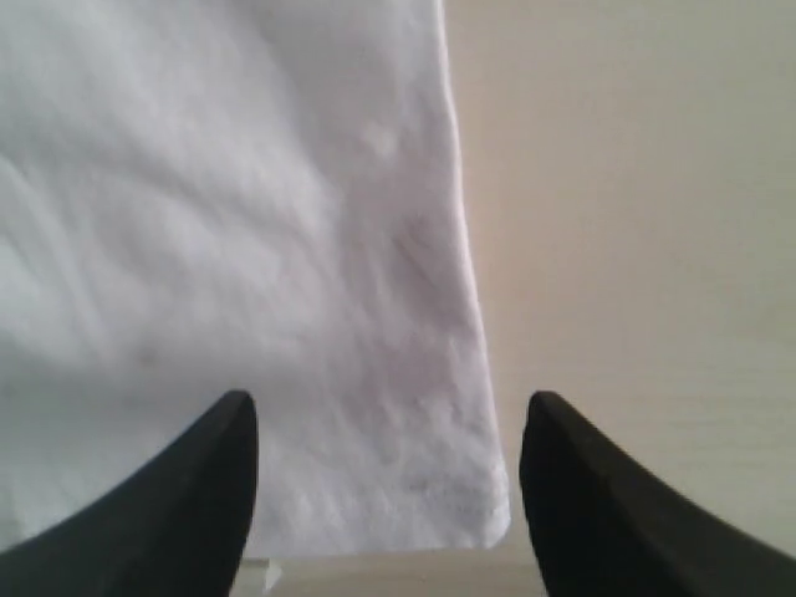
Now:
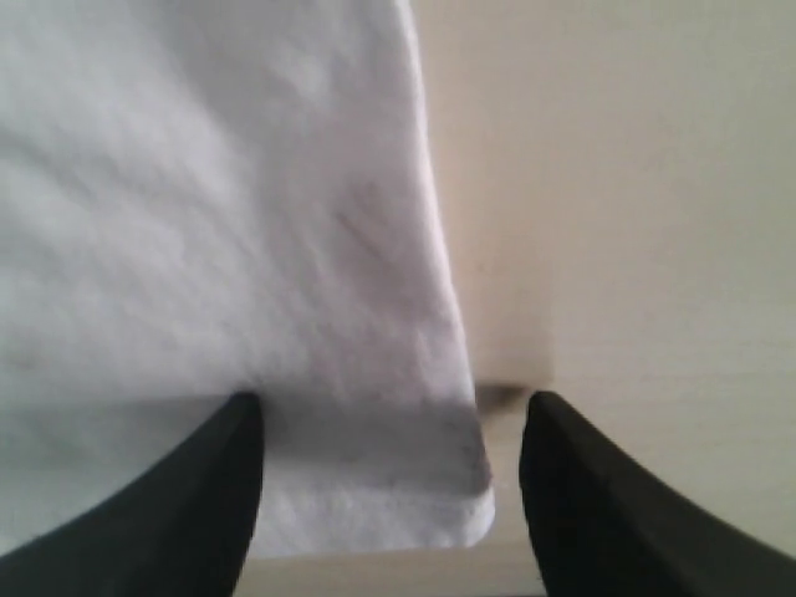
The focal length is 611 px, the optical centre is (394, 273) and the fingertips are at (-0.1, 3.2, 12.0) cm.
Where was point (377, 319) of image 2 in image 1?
[419, 328]
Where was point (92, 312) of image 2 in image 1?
[204, 321]
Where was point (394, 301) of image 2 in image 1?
[433, 313]
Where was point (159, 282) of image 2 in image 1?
[257, 298]
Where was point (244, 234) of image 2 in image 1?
[325, 260]
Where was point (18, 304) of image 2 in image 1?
[150, 310]
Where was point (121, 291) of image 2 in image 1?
[228, 304]
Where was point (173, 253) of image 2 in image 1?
[271, 273]
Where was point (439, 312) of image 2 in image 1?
[467, 322]
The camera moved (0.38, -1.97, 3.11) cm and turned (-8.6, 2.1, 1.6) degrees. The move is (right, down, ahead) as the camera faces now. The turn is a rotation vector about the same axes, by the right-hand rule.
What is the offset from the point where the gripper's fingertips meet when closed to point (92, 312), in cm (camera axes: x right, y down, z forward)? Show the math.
In image 1: (204, 321)
Lens distortion: small
Corrected for the turn = (204, 321) rotated by (8.6, -2.1, -1.6) degrees = (180, 235)
Parallax in x = 180 - 92 = 88 px
Pixels from centre = 180 - 394 = -214 px
Depth = (focal length · move right - pixels from centre · move ahead) / parallax = (611 · 0.38 - (-214) · 3.11) / 88 = (232.18 - (-665.54)) / 88 = 897.72 / 88 = 10.2 cm
Right of the camera = (x - centre x) · depth / focal length = (92 - 394) · 10.2 / 611 = -5.0 cm
Down from the camera = (y - centre y) · depth / focal length = (312 - 273) · 10.2 / 611 = 0.7 cm
From the fingertips = (right, down, depth) - fingertips = (-5.0, 0.7, 10.2) - (-0.1, 3.2, 12.0) = (-4.9, -2.5, -1.8) cm
Between the fingers? no
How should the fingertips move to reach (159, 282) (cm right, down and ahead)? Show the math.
In image 1: (257, 298)
Lens distortion: small
Corrected for the turn = (257, 298) rotated by (8.6, -2.1, -1.6) degrees = (232, 210)
Parallax in x = 232 - 159 = 73 px
Pixels from centre = 232 - 394 = -162 px
Depth = (focal length · move right - pixels from centre · move ahead) / parallax = (611 · 0.38 - (-162) · 3.11) / 73 = (232.18 - (-503.82)) / 73 = 736 / 73 = 10.1 cm
Right of the camera = (x - centre x) · depth / focal length = (159 - 394) · 10.1 / 611 = -3.9 cm
Down from the camera = (y - centre y) · depth / focal length = (282 - 273) · 10.1 / 611 = 0.1 cm
From the fingertips = (right, down, depth) - fingertips = (-3.9, 0.1, 10.1) - (-0.1, 3.2, 12.0) = (-3.8, -3.1, -1.9) cm
Between the fingers? no
